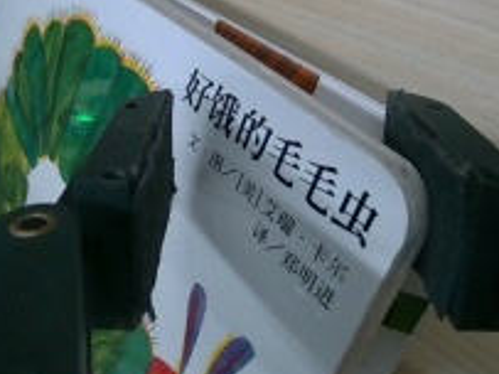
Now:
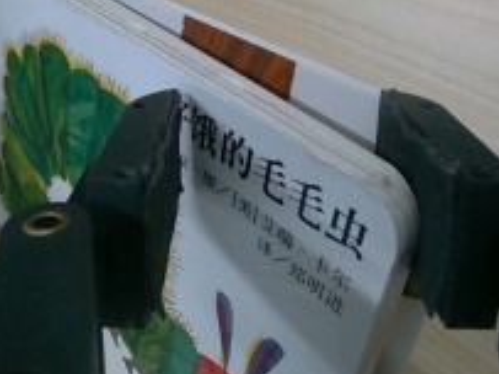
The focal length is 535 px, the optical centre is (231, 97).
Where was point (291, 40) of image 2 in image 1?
out of view
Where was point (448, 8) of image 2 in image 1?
out of view
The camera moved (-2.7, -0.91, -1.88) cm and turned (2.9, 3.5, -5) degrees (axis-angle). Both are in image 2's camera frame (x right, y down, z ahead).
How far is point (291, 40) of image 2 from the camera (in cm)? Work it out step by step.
Same point in image 1: out of view, so can't triangulate
Depth by eye ≈ 22.9 cm
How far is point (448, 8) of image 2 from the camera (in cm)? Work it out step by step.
Same point in image 1: out of view, so can't triangulate
Depth by eye ≈ 20.3 cm
